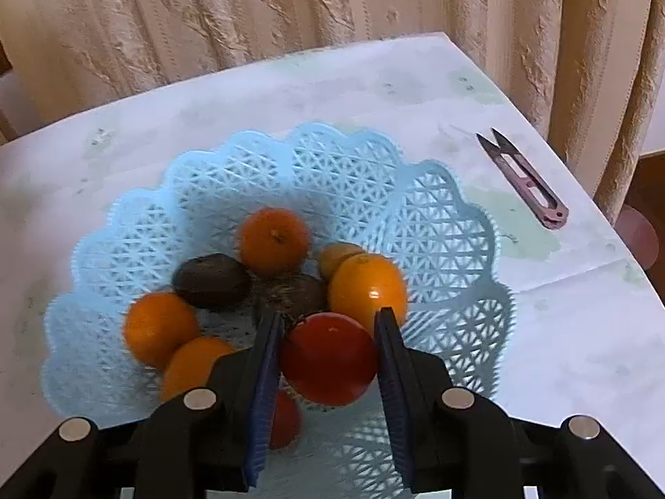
> To bring the camera into contact with one of the dark fruit seen at column 214, row 281 or the red tomato seen at column 327, row 358, which needs less travel?
the red tomato
> If a point cloud filter discards everything beyond a cutoff distance, which of the red tomato seen at column 327, row 358 or the dark fruit seen at column 214, row 281 could survive while the other is cut?
the red tomato
> If the red tomato seen at column 327, row 358 were nudged slightly to the right in the image, would the gap between it and the dark fruit seen at column 214, row 281 in the photo shrink?
no
> To set a block down between the dark fruit seen at column 214, row 281 and the red tomato seen at column 327, row 358 in the image, which side of the dark fruit seen at column 214, row 281 should it go on, left or right?
right
